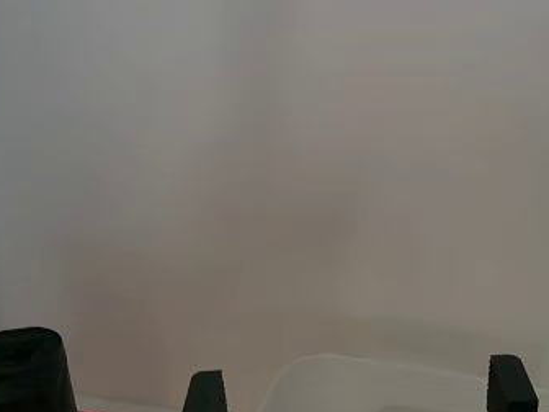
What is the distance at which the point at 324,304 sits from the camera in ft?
1.52

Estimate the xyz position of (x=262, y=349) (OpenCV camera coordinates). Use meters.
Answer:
(-0.008, 0.107, 0.491)

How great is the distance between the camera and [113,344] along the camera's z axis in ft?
1.72

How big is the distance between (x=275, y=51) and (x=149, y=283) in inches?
7.95

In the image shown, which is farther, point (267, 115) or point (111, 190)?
point (111, 190)

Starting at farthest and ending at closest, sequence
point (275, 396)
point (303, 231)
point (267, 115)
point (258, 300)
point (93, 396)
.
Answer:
point (93, 396)
point (258, 300)
point (303, 231)
point (267, 115)
point (275, 396)

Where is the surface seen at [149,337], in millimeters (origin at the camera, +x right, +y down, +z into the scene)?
(-95, 101, 512)

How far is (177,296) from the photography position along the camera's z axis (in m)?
0.49

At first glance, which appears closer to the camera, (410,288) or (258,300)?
(410,288)

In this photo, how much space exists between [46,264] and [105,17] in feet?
0.65

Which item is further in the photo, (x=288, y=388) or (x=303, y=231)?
(x=303, y=231)

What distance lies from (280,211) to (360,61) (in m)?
0.12

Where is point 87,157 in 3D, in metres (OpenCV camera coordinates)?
(-0.128, -0.034, 0.459)

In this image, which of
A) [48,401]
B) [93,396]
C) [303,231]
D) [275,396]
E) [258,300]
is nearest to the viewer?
[48,401]

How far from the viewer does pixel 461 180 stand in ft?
1.31

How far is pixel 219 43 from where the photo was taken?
0.40 metres

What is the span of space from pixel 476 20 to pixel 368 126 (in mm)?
91

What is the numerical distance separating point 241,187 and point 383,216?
3.85 inches

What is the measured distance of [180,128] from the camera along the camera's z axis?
0.43m

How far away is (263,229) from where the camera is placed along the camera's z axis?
1.473 ft

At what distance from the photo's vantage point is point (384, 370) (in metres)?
0.39

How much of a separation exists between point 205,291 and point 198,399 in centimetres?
32.9

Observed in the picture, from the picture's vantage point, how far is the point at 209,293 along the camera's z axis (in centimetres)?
48.2
